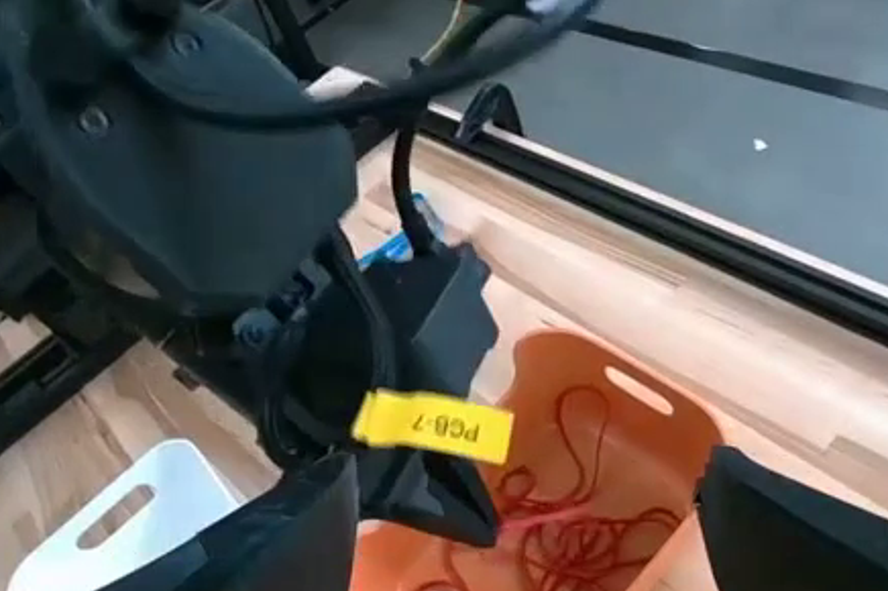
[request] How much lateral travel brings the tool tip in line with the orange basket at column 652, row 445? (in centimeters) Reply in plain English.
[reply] Around 9.7 centimeters to the right.
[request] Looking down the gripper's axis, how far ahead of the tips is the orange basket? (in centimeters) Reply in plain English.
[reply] 26.4 centimeters more.
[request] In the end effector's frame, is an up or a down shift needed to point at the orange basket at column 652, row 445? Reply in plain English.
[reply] Shift down.
